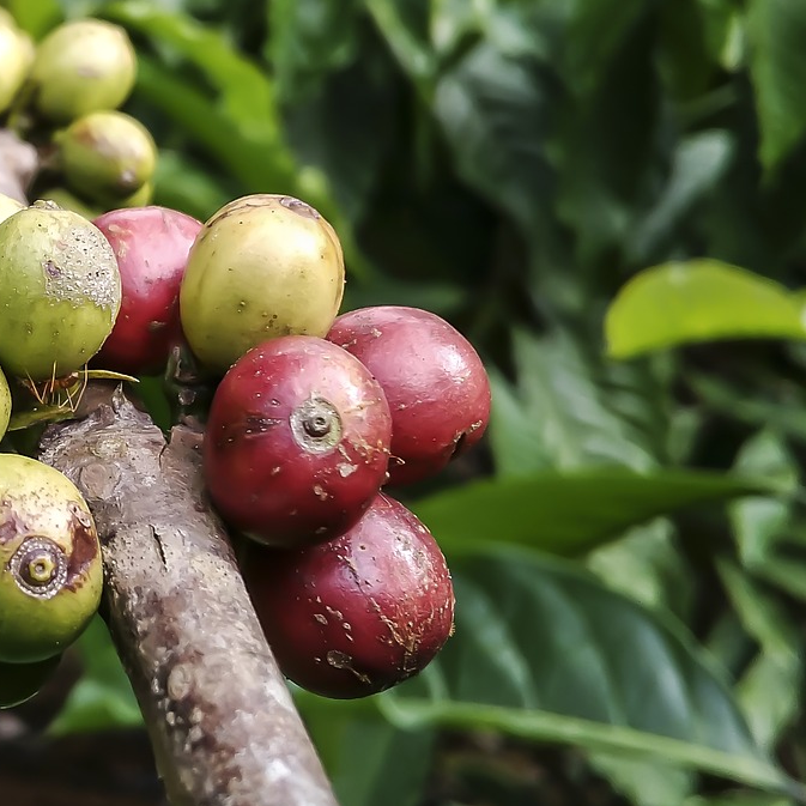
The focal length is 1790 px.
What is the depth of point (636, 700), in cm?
21.4
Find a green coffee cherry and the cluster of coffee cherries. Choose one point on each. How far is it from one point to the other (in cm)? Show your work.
Green coffee cherry: at (11, 559), depth ≈ 11.5 cm
Cluster of coffee cherries: at (327, 442), depth ≈ 11.8 cm
Offset across the image ≈ 2.2 cm
Depth offset = 11.8 − 11.5 = 0.3 cm
Straight-line distance = √(offset across the image² + depth offset²) = √(2.2² + 0.3²) = 2.2 cm
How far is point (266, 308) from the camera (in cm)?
12.9
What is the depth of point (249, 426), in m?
0.120
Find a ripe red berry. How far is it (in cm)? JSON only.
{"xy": [355, 604], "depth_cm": 12.4}
